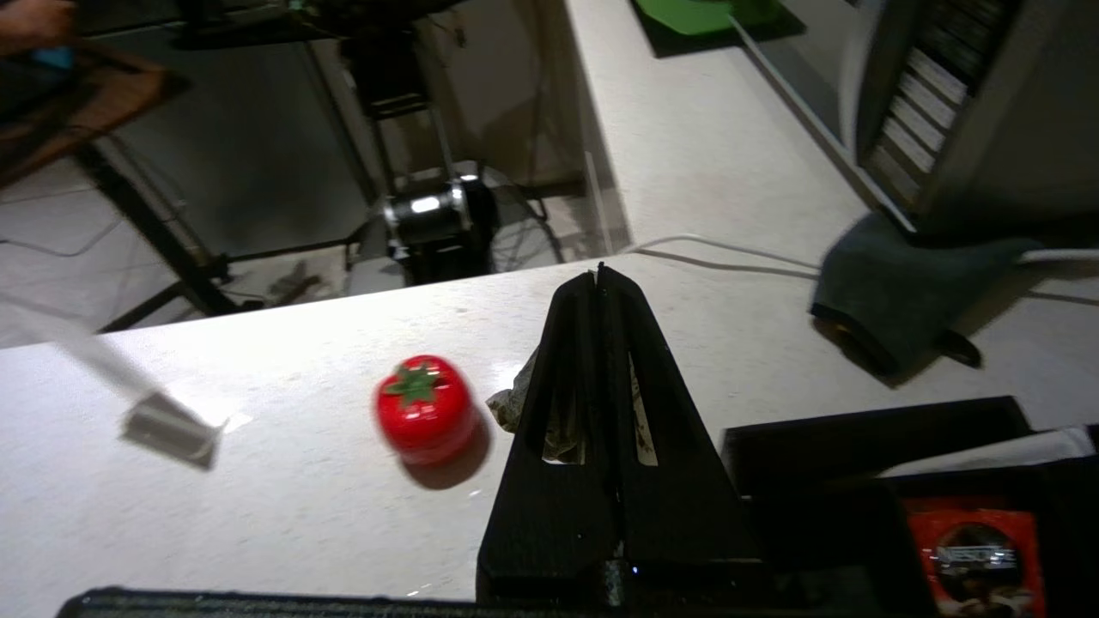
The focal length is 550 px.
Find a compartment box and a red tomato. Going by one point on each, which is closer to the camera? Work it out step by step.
Compartment box: at (868, 447), depth: about 30.7 cm
Red tomato: at (422, 409), depth: about 39.0 cm
Compare the depths: 30.7 < 39.0
Answer: compartment box
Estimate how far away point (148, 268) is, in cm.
188.2
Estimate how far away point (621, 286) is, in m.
0.118
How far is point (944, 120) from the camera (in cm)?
41.8
